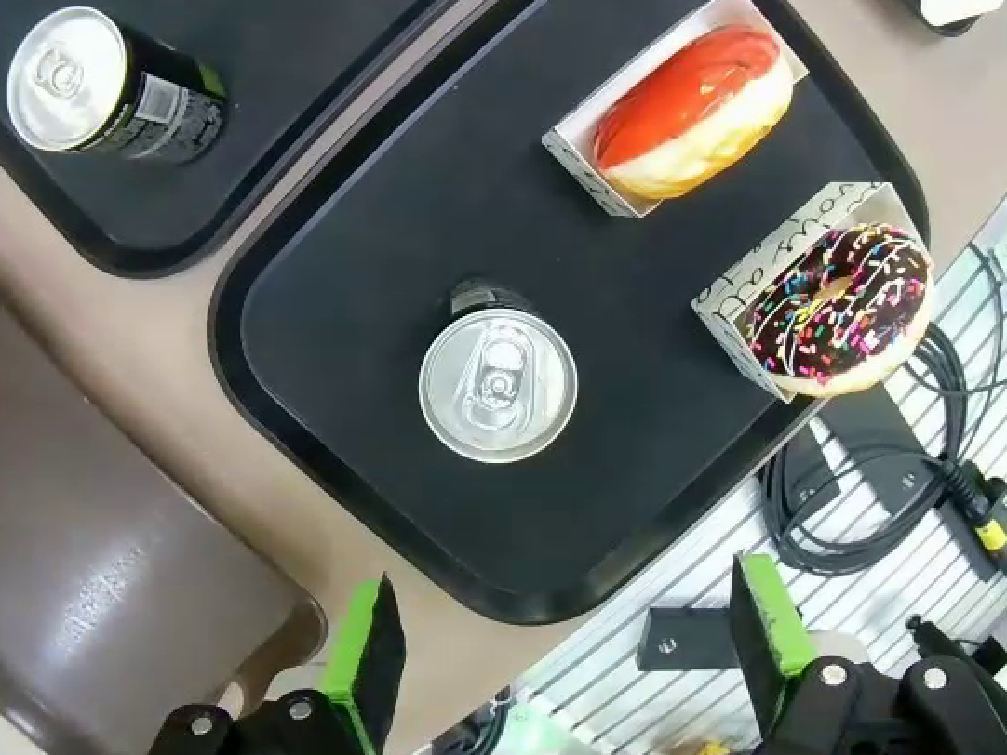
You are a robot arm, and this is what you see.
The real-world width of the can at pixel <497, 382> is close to 5.1 centimeters.
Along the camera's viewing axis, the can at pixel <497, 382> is 21.6 centimeters out.
